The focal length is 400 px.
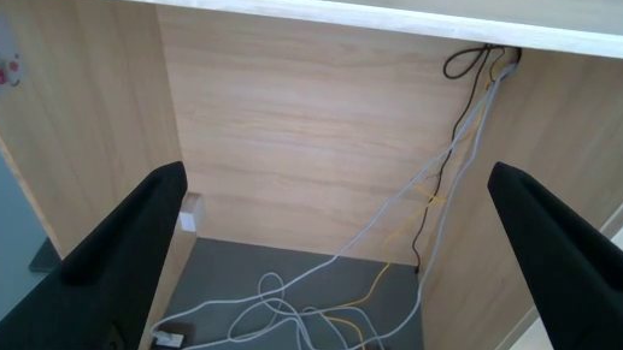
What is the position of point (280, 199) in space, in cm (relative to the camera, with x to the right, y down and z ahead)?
(-9.6, 7.5, 121.8)

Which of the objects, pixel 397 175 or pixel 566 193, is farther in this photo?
pixel 397 175

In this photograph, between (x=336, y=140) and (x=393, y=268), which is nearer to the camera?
(x=336, y=140)

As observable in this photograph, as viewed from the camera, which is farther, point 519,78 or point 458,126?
point 458,126

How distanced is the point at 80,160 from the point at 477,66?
82.0 centimetres

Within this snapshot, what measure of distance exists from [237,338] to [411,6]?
104.7cm

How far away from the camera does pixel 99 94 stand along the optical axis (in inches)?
28.10

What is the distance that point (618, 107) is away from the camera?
0.53 meters

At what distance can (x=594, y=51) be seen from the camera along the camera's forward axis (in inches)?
13.44

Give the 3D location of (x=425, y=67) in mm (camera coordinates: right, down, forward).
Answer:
(256, -239, 910)

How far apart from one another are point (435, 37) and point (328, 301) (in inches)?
31.57

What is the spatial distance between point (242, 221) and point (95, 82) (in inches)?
27.41

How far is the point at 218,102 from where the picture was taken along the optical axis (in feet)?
3.33

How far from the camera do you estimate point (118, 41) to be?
75.1 cm

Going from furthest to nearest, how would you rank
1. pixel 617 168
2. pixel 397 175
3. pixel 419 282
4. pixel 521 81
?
pixel 419 282
pixel 397 175
pixel 521 81
pixel 617 168

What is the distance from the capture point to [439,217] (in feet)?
3.85

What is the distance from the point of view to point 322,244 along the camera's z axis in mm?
1339

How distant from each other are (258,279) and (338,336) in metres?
0.30

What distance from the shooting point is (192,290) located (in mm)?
1226

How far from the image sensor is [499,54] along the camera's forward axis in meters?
0.87

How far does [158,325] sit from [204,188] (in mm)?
420

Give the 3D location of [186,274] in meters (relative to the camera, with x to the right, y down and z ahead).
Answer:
(-0.398, 0.319, 1.262)

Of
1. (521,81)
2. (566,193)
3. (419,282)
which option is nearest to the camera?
(566,193)
